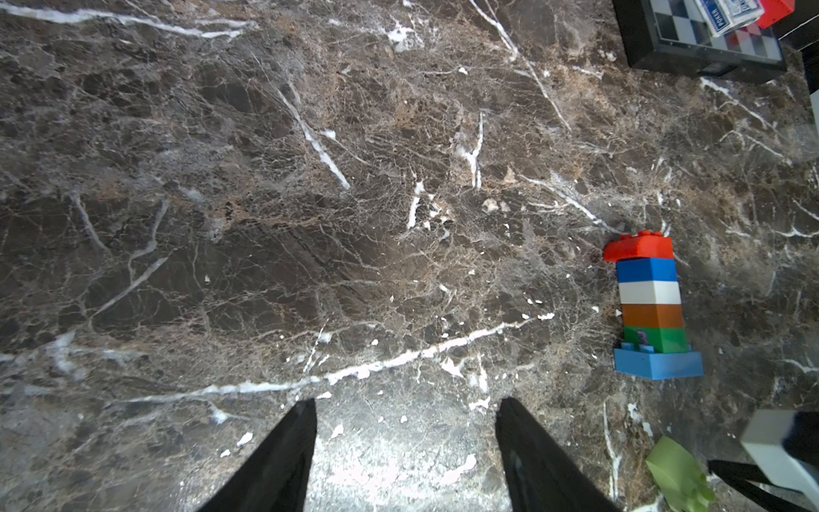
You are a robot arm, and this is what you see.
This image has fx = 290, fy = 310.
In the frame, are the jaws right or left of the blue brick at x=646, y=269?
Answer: Left
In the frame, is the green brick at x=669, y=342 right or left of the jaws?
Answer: Right
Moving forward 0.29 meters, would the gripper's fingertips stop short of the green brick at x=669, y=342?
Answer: Nope
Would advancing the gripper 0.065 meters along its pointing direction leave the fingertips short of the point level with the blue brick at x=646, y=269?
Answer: Yep
